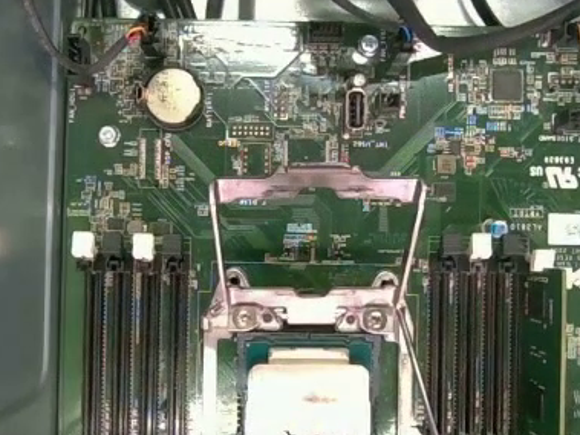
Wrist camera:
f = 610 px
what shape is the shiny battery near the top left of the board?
it's round and flat like a coin.
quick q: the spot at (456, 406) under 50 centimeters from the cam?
Yes
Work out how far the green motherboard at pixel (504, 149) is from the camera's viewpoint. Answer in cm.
Approximately 22.6 centimeters
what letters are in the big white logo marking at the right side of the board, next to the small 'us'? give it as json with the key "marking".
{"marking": "UR"}
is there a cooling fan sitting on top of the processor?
no, there isn't
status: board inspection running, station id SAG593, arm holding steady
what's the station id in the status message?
SAG593
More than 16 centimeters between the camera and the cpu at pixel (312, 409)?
Yes
